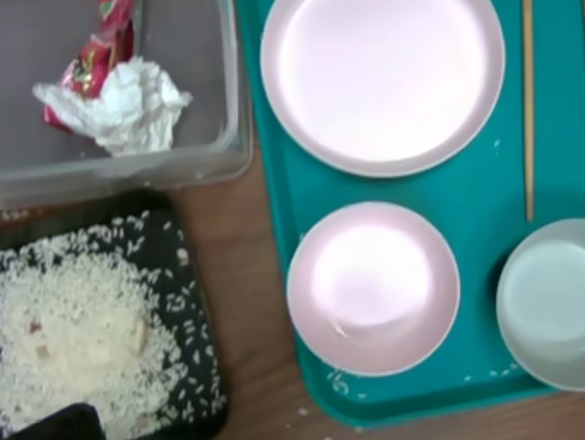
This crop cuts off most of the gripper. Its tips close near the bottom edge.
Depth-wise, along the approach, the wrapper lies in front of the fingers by 331 mm.
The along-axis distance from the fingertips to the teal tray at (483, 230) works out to 326 mm.
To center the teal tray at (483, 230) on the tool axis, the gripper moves 86 mm right and 114 mm down.
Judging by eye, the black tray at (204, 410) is 422 mm from the camera.
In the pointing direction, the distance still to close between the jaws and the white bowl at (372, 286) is 289 mm.
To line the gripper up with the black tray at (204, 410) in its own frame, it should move 129 mm left and 230 mm down.
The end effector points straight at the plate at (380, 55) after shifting 5 mm right and 10 mm up.
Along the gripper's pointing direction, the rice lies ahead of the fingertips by 277 mm.
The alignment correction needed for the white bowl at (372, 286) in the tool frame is 1 mm left and 143 mm down.
